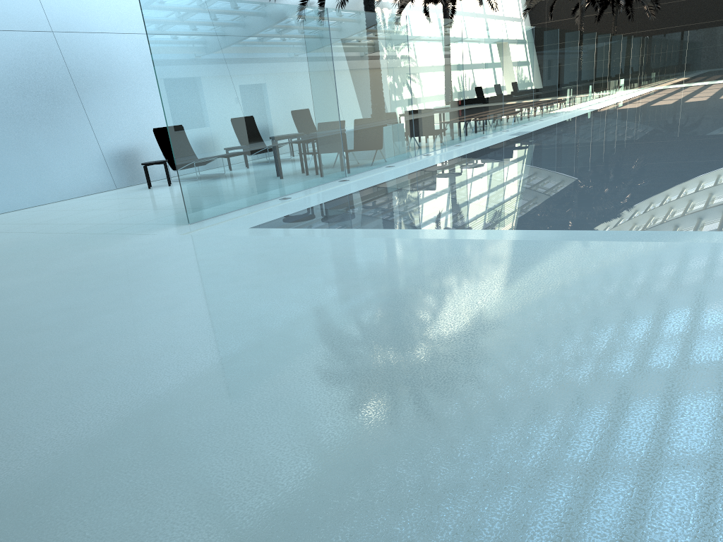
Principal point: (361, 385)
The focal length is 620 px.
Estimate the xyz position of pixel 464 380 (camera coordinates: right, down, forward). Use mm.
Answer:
(491, -23, 2943)

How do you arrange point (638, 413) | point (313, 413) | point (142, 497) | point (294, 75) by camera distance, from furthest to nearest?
point (294, 75), point (313, 413), point (638, 413), point (142, 497)

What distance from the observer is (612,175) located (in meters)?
8.37

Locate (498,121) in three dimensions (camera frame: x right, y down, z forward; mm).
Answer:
(3793, -7346, 17089)

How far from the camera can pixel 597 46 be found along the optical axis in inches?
1006

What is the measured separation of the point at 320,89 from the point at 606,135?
269 inches

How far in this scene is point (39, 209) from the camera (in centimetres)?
1174

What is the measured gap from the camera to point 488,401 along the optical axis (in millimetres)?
2727

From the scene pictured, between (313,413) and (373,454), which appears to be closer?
(373,454)

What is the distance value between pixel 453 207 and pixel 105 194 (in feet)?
29.0

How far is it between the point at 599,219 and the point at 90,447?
5146 mm

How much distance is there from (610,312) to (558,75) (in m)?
21.3

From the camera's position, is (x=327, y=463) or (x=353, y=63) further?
(x=353, y=63)

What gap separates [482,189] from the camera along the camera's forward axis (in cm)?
847

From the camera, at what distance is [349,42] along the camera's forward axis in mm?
10638

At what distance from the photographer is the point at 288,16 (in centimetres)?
924

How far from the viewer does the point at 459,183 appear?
9198mm

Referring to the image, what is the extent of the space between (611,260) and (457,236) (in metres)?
1.76

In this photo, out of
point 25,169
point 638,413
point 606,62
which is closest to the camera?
point 638,413

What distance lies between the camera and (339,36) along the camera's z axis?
1039 cm

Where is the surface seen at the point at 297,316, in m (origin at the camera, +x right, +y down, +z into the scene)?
(-0.43, -0.46, 4.11)

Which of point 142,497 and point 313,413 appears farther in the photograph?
point 313,413

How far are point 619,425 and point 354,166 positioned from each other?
388 inches
